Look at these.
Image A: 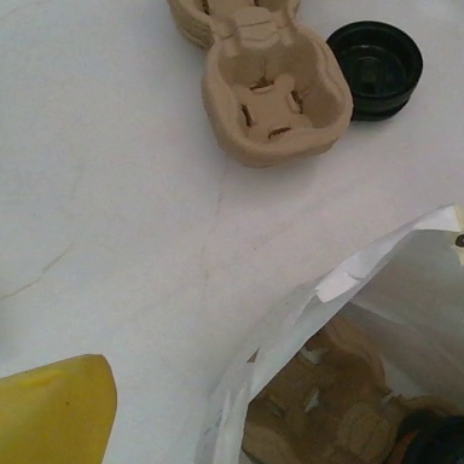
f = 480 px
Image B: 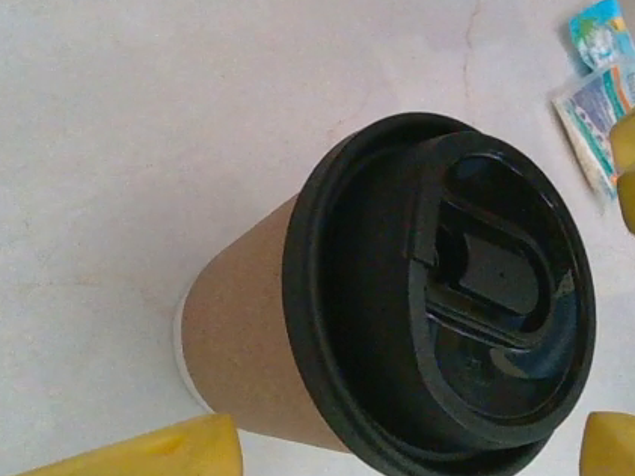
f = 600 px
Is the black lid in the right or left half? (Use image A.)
right
